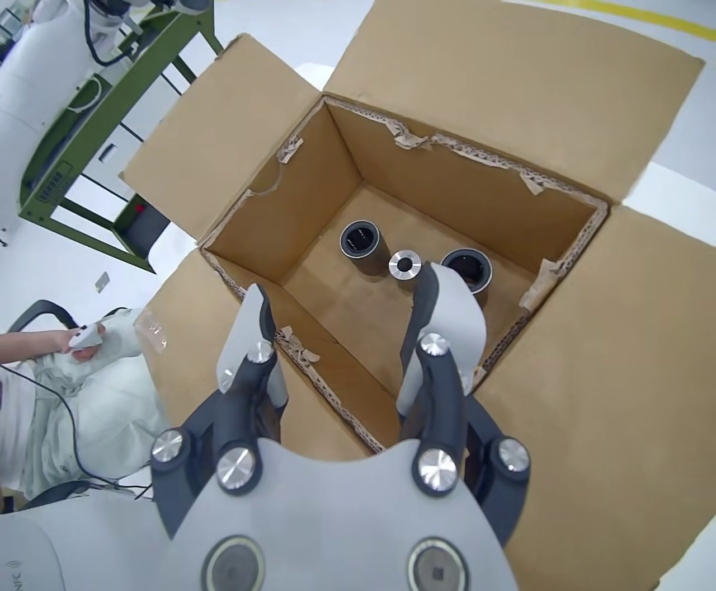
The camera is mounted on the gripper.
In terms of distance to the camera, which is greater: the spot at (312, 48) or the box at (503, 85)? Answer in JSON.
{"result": "spot at (312, 48)"}
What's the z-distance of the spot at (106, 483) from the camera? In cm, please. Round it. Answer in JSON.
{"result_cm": 52}
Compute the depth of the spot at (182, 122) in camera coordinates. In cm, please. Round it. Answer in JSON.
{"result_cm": 28}
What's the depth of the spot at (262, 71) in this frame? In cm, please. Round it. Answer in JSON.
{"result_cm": 29}
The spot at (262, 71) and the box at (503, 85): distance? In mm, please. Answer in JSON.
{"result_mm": 249}
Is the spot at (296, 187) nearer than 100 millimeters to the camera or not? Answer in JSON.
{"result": false}
